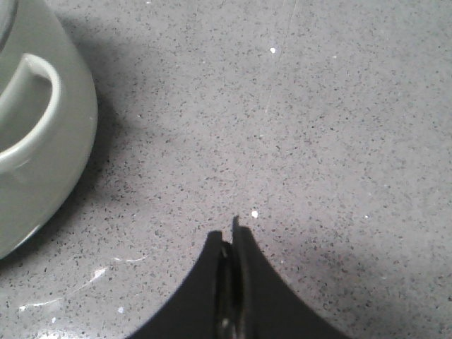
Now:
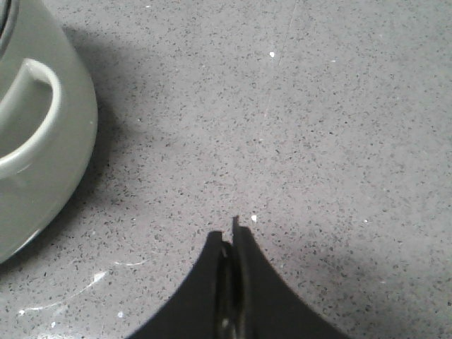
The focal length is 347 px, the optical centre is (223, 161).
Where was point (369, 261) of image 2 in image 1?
[370, 257]
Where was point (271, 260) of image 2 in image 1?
[272, 256]
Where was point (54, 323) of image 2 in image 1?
[54, 318]
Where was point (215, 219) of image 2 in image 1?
[215, 215]
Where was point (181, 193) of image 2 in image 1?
[182, 189]
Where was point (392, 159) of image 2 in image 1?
[393, 155]
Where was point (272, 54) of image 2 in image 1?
[273, 49]
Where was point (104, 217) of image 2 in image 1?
[105, 212]
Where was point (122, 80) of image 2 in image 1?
[122, 76]
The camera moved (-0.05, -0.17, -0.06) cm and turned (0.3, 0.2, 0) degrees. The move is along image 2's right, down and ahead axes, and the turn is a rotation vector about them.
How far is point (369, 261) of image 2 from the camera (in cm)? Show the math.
Match in image 1: (370, 257)
Lens distortion: small
Corrected for the turn = (370, 257) rotated by (-0.3, -0.2, 0) degrees = (369, 259)
Disparity in y = 259 - 261 = -2 px, too small to triangulate
Estimated depth ≈ 25.2 cm
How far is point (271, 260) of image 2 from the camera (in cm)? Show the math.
Match in image 1: (272, 256)
Lens distortion: small
Corrected for the turn = (272, 256) rotated by (-0.3, -0.2, 0) degrees = (271, 258)
Disparity in y = 258 - 260 = -2 px, too small to triangulate
Estimated depth ≈ 25.5 cm
